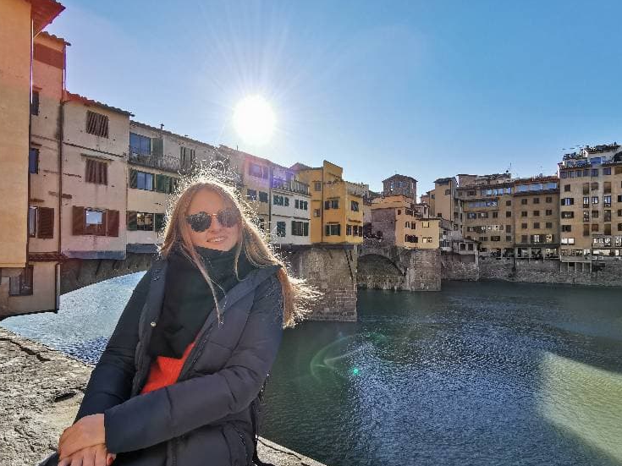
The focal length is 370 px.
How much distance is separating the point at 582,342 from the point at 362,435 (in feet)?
79.2

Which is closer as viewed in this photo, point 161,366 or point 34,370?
point 161,366

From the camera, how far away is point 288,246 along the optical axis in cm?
3234

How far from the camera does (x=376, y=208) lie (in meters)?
55.4

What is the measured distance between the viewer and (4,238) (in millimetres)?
11494

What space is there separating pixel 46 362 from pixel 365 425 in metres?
14.2

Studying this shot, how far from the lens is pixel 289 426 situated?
15224 millimetres

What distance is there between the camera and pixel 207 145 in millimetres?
24363

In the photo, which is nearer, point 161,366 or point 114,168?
point 161,366

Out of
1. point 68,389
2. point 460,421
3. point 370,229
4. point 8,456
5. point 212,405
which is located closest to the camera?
point 212,405

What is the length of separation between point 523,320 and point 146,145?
3644 centimetres

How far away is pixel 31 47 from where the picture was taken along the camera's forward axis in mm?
12595

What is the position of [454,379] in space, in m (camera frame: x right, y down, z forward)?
(8.13, 8.36, 20.77)

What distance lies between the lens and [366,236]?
54551 millimetres

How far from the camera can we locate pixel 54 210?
637 inches

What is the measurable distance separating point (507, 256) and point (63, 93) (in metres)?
74.1

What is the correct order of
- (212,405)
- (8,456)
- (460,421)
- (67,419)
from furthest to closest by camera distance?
(460,421)
(67,419)
(8,456)
(212,405)

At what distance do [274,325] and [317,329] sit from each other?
97.3 feet

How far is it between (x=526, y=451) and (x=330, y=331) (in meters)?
17.7

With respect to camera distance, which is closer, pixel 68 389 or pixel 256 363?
pixel 256 363

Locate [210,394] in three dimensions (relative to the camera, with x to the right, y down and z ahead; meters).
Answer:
(-0.48, 0.77, 1.71)

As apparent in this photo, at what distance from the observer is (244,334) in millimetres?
1994

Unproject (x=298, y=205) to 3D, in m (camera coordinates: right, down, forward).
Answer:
(-1.19, -2.43, 33.70)
